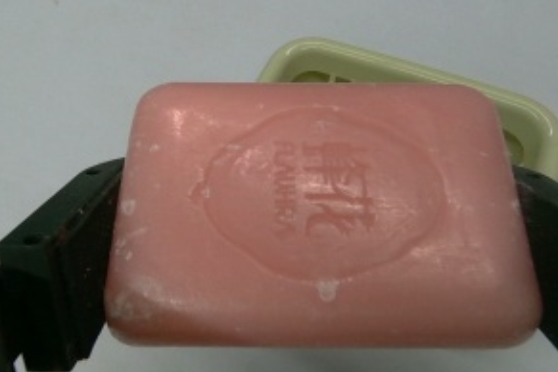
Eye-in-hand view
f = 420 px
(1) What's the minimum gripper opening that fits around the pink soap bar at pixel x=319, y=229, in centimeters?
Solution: I'd estimate 4.7 cm.
